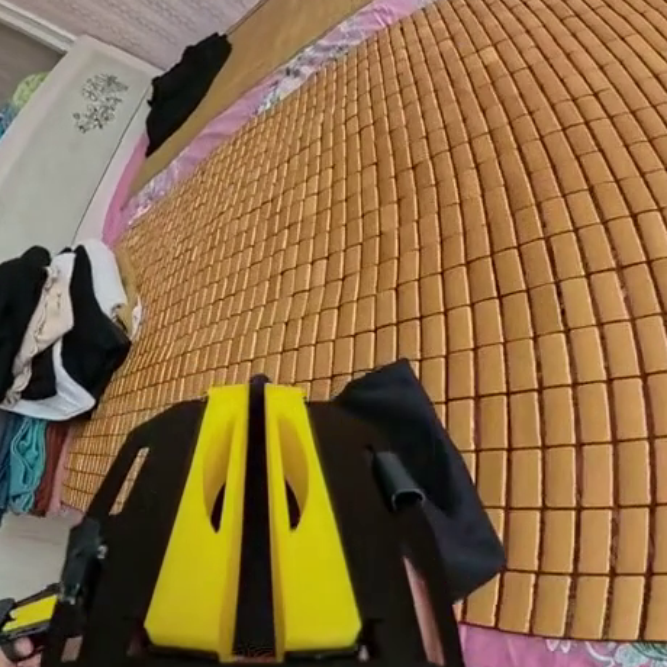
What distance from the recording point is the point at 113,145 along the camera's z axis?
1318mm

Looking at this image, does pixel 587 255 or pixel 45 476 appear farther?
pixel 45 476

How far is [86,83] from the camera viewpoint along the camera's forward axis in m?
1.276

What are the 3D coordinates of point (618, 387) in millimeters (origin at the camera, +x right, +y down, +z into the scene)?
(179, 27, 224)

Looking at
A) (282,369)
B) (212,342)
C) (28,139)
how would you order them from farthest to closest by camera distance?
(28,139)
(212,342)
(282,369)

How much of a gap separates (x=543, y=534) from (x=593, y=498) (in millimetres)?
37

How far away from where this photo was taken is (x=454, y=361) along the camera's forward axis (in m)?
0.306

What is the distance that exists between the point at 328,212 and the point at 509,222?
0.232 meters

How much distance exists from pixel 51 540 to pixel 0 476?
1.868 ft

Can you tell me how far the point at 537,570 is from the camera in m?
0.207

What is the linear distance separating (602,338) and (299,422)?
0.239 metres

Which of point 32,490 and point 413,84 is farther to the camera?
point 32,490

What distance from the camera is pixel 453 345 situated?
31.2 centimetres

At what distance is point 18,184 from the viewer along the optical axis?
1034 millimetres

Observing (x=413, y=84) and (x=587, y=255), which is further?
(x=413, y=84)

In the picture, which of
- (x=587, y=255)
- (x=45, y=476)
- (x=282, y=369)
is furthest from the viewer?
(x=45, y=476)

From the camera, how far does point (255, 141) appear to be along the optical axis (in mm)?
714

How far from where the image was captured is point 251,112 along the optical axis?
0.808 meters

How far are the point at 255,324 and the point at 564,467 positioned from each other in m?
0.361

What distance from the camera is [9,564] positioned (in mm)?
849

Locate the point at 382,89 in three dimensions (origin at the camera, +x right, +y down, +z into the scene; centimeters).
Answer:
(7.7, -33.4, 51.7)

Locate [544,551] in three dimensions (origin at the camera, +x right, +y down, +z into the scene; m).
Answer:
(0.133, 0.124, 0.209)

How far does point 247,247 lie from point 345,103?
10.36 inches
